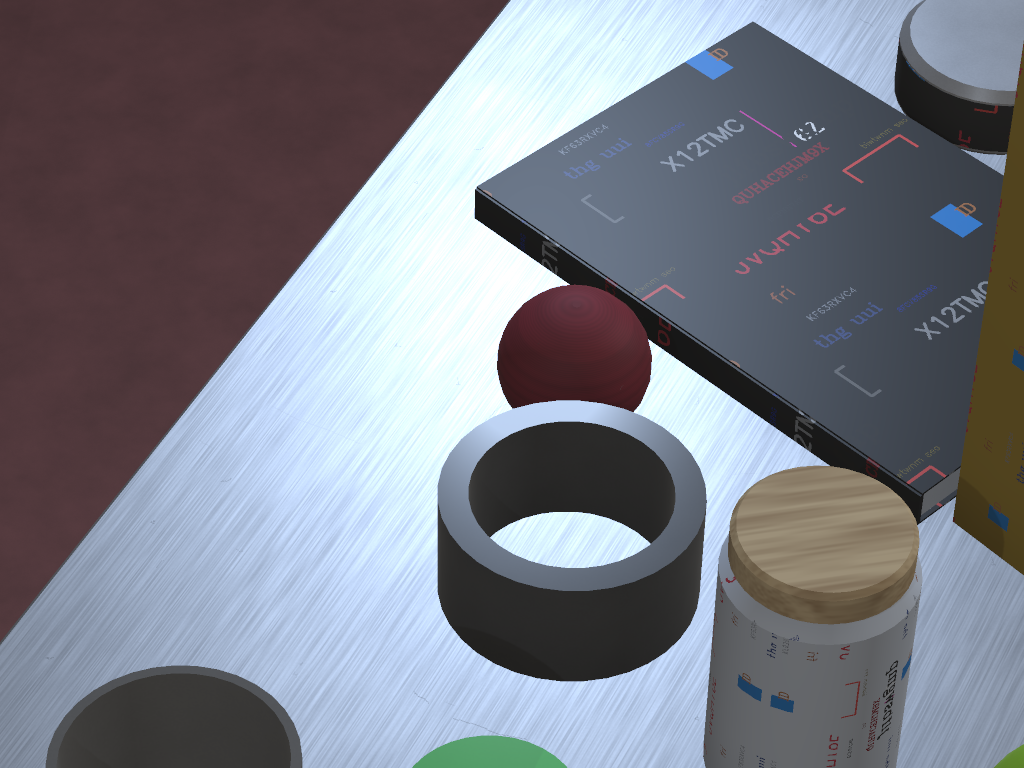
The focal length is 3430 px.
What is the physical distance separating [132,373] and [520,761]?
1.59 m

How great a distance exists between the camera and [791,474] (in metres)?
1.16

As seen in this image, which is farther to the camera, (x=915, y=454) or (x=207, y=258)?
(x=207, y=258)

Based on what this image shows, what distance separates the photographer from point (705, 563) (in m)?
1.30

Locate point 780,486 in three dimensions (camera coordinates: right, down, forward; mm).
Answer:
(90, 35, 1155)

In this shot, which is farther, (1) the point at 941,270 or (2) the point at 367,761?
(1) the point at 941,270

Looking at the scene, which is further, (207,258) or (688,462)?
(207,258)

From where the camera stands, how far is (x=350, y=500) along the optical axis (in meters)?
1.32

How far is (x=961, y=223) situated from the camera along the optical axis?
1.42 m

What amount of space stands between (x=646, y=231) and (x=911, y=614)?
0.31 m

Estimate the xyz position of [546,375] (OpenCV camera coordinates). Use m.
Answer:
(0.013, -0.003, 1.305)

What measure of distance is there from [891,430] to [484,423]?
164 mm

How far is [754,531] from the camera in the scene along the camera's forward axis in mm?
1139

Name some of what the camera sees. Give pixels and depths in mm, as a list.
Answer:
- book (781, 250): 1403 mm

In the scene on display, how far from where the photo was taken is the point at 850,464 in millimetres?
1325

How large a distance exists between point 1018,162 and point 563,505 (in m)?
0.23

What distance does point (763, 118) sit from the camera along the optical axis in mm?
1466

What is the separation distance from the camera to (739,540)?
44.72 inches
